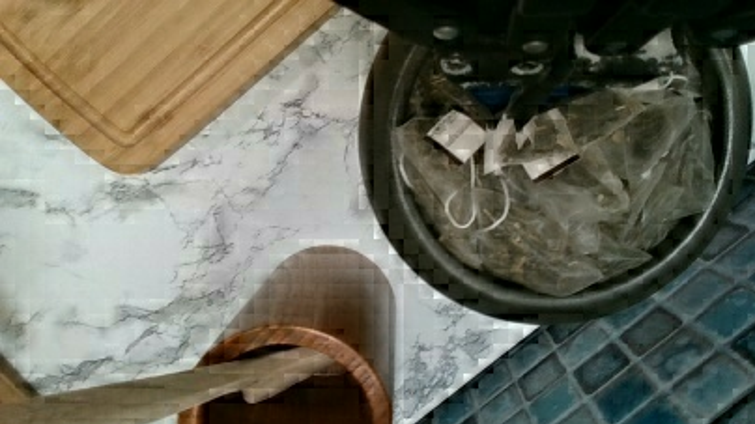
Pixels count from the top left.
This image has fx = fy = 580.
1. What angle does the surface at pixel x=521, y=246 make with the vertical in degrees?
73
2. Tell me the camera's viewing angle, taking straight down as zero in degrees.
10
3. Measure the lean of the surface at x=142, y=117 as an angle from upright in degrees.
88
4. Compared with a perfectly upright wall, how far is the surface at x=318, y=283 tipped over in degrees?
1
